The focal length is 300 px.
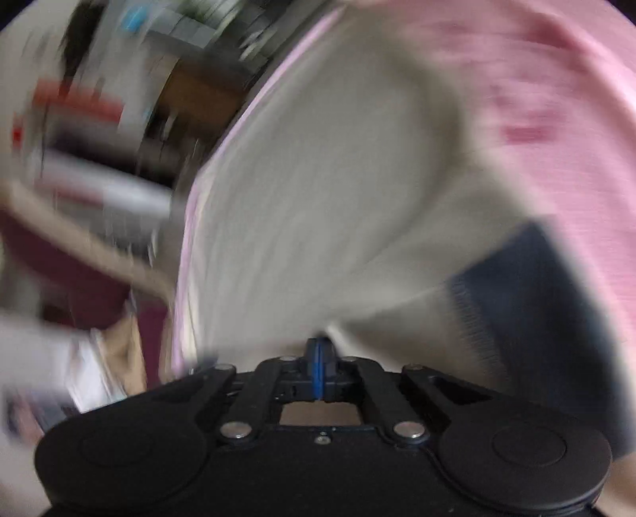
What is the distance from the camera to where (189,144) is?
2074 mm

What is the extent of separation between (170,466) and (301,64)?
1.265ft

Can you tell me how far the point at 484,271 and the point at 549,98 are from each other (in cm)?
8.9

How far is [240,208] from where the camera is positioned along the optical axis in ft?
1.003

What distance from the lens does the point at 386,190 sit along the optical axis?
0.152 meters

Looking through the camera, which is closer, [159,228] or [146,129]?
[146,129]

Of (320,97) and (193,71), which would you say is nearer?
(320,97)

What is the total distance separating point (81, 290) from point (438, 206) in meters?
0.738

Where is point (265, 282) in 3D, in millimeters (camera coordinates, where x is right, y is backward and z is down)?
(-46, -227, 5)

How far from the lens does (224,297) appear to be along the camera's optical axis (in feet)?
0.935

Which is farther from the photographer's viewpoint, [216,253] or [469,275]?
[216,253]

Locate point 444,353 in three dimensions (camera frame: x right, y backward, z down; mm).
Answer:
(48, -109, 31)

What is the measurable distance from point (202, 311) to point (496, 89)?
13.72 inches

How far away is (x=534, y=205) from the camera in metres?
0.091

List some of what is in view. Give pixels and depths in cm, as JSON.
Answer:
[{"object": "beige shirt", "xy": [318, 179], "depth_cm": 20.3}]

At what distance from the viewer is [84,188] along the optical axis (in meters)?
2.627

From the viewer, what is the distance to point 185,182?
2.830m

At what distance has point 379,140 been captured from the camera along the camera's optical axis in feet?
0.539
